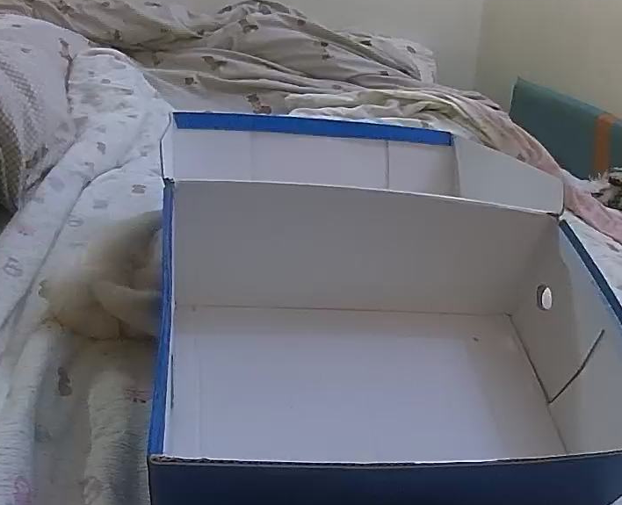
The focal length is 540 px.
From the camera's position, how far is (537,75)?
1704 millimetres

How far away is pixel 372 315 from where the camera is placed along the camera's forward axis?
0.486 meters

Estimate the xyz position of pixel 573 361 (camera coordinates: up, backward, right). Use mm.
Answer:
(-80, -416, 226)

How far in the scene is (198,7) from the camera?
1.633 meters

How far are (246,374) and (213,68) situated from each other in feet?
4.175

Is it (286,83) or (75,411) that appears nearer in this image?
(75,411)

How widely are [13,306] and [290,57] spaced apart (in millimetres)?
1267

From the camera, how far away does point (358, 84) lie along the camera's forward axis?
1.522m

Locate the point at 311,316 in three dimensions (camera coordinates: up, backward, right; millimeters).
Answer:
(-56, -473, 1)

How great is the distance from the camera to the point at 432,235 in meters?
0.449

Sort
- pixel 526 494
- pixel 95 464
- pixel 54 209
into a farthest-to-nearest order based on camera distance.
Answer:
1. pixel 54 209
2. pixel 95 464
3. pixel 526 494

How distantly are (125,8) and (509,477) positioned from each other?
161.7 cm

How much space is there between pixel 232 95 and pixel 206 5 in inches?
17.07

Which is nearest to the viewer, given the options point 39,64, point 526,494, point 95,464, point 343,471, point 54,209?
point 343,471

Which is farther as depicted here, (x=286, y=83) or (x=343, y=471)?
(x=286, y=83)

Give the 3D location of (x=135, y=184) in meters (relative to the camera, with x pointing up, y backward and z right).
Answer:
(0.104, -0.755, -0.249)

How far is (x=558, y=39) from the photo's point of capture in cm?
157.5

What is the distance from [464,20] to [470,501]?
2015 millimetres

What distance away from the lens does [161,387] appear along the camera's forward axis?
24.6 centimetres

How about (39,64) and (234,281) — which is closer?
(234,281)

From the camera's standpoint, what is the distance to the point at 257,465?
0.221 metres

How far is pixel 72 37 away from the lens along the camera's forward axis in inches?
45.99
